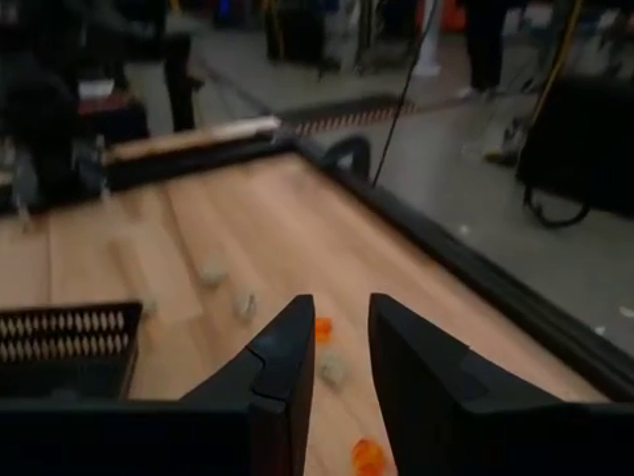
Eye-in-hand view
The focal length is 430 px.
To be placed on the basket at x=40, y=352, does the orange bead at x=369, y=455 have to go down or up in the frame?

up

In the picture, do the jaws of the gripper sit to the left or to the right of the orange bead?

left

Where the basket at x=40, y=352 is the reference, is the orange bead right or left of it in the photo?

right

